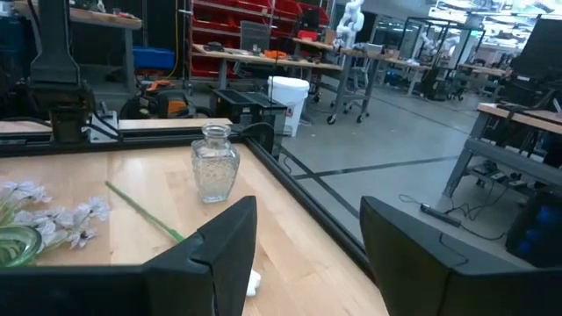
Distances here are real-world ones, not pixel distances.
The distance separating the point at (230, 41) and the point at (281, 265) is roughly 385 cm.
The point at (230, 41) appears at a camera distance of 376 cm.
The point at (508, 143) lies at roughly 222 cm from the camera.
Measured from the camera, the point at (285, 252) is 40 cm away.
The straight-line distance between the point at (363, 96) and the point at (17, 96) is 374 cm.
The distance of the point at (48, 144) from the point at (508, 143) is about 280 cm.
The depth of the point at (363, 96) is 407 cm.
